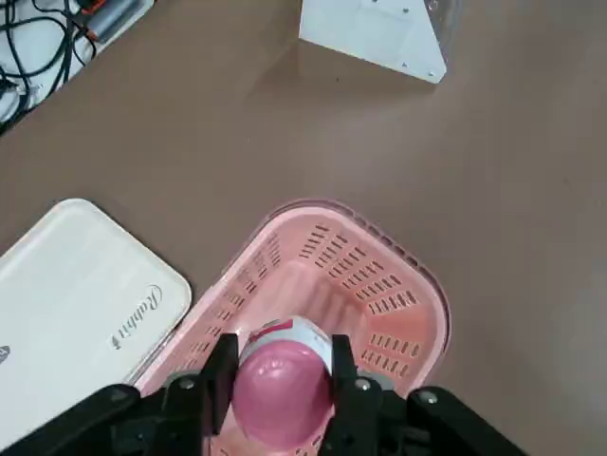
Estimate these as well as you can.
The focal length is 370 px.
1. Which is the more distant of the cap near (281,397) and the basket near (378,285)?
basket
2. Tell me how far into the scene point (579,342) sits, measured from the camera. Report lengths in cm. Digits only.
51.4
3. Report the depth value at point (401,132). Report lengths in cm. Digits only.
56.4
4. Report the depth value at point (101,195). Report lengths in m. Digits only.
0.493
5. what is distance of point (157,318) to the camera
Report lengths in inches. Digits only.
18.2
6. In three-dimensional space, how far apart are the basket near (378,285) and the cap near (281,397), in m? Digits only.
0.280
